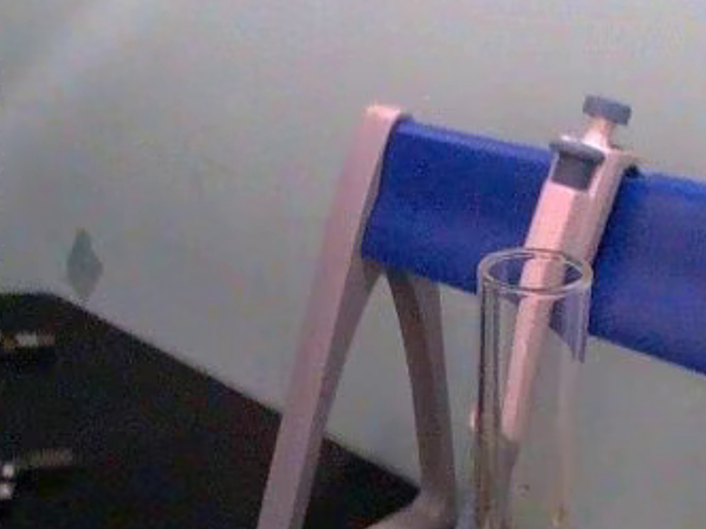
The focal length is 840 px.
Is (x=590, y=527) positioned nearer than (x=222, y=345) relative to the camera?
Yes

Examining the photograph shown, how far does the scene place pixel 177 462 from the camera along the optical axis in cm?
60.4

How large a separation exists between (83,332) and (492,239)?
0.563 meters

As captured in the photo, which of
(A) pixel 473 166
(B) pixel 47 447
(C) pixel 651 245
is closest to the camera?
(C) pixel 651 245

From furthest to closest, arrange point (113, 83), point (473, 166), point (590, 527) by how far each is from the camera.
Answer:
point (113, 83) > point (590, 527) > point (473, 166)

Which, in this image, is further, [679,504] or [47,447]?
[47,447]

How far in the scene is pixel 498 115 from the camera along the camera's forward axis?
484 mm

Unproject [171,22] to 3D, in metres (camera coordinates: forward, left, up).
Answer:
(0.693, 0.140, 0.191)

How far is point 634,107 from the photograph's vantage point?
1.385ft

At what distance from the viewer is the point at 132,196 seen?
2.555ft

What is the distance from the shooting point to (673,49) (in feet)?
1.319

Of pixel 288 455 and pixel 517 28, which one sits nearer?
pixel 288 455

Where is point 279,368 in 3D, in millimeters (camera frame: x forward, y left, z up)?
(675, 56, -83)

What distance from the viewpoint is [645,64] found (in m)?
0.415

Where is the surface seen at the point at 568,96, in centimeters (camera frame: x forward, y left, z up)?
(45.0, -11.8, 9.2)

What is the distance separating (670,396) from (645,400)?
1.6cm

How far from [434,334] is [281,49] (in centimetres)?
25.4

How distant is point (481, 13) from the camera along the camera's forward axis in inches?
18.96

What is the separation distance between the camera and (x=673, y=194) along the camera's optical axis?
0.988ft

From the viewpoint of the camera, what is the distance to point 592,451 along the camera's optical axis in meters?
0.475

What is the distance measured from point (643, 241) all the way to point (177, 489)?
379 millimetres

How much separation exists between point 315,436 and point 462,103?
0.218m

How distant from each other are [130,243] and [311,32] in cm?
30.7
